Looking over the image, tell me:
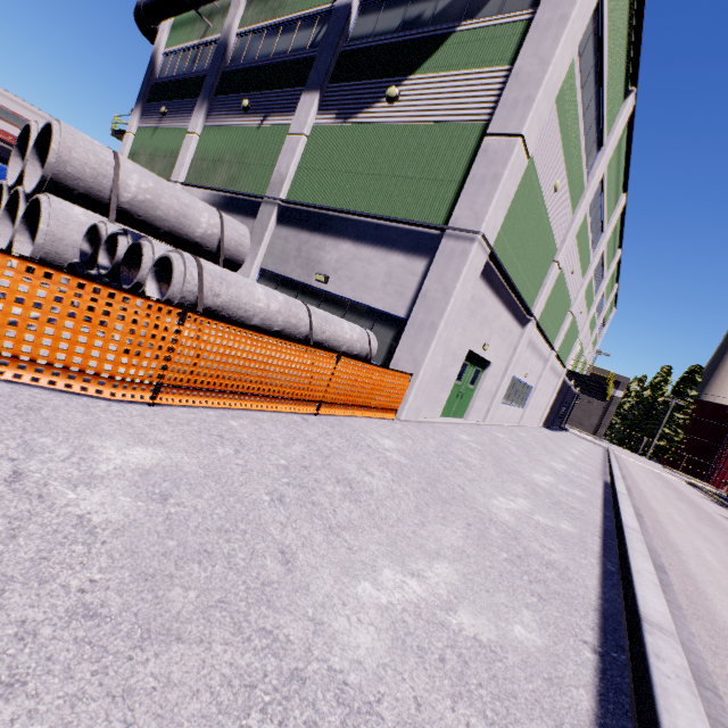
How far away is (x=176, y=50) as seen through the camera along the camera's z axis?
20.8 meters

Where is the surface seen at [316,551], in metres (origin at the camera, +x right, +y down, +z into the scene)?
(-0.44, 1.75, 3.40)

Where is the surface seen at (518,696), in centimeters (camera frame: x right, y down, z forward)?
(117, 253, 277)

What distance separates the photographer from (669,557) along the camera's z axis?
7.46 m

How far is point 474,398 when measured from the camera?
14.4 m

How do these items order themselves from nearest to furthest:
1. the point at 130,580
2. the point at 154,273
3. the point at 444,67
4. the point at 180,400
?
the point at 130,580 < the point at 180,400 < the point at 154,273 < the point at 444,67

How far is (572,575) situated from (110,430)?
6244mm

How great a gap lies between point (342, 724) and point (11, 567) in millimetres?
2126

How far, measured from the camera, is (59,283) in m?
3.57

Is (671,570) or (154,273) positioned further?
(671,570)

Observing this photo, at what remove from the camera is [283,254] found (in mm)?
13180

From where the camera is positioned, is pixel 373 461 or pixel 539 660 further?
pixel 373 461

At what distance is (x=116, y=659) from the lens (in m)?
1.94

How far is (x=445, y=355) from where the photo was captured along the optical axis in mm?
10000

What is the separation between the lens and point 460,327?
1060cm

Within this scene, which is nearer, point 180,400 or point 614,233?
point 180,400

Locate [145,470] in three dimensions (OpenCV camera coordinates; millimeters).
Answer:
(-1905, 925, 3166)

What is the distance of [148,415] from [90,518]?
168 cm

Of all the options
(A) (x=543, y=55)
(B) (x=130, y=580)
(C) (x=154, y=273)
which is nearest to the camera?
(B) (x=130, y=580)

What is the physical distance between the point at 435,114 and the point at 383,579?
11.8 metres

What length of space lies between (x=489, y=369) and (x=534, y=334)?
5.05 metres

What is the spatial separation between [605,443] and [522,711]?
65621 mm

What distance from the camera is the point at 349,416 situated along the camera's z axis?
25.5 feet
